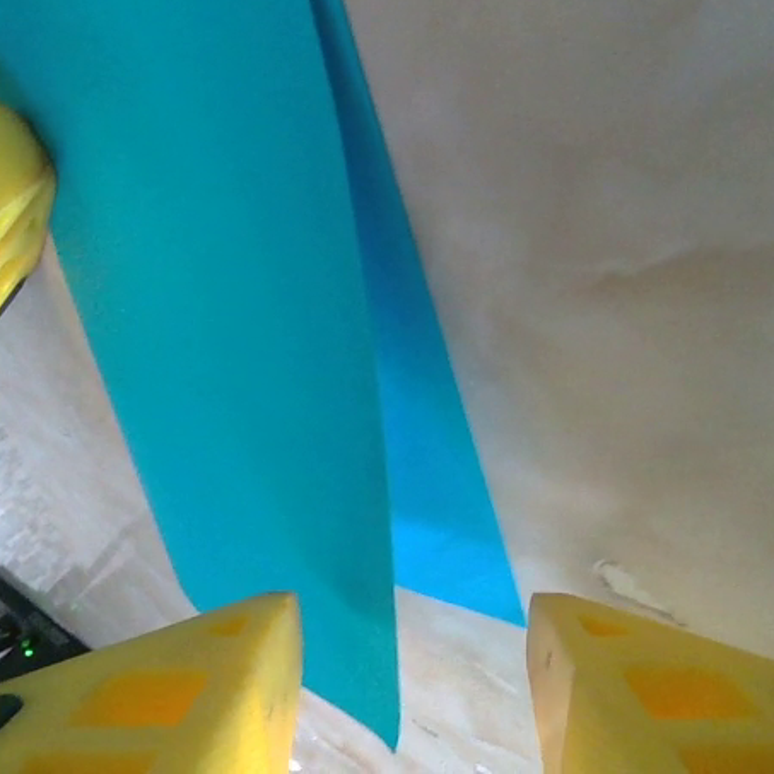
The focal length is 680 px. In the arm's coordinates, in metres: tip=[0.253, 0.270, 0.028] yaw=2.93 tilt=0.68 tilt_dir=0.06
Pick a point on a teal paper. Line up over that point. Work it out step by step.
Teal paper: pixel (166, 74)
Where the gripper would land: (488, 542)
Offset right in the picture ~ -0.057 m
Offset up in the picture ~ 0.062 m
Picture right, in the arm's axes = (cos(yaw), sin(yaw)) = (cos(2.93), sin(2.93)) = (-0.978, 0.210)
Picture up, in the arm's axes = (-sin(yaw), cos(yaw)) = (-0.210, -0.978)
Move = offset right * picture right + offset up * picture up = -0.057 * (-0.978, 0.210) + 0.062 * (-0.210, -0.978) = (0.043, -0.073) m
Target = tip + move = (0.253, 0.270) + (0.043, -0.073) = (0.296, 0.197) m
Distance to move = sqrt(0.043**2 + (-0.073)**2) = 0.085 m
Already lined up (within 0.02 m)? 0.085 >= 0.02, so no
